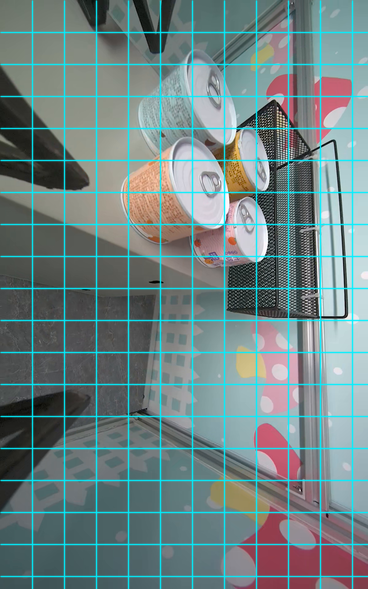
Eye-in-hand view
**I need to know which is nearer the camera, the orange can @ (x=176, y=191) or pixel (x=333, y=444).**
the orange can @ (x=176, y=191)

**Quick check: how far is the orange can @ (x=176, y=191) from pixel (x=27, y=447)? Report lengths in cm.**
about 15.5 cm

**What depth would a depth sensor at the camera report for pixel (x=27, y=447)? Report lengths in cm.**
about 6.2 cm

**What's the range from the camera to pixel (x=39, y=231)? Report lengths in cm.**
about 17.2 cm

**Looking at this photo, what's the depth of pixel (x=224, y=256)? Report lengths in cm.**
about 24.1 cm

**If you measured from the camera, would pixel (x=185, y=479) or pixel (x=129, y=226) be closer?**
pixel (x=129, y=226)

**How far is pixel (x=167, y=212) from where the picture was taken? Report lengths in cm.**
about 16.8 cm

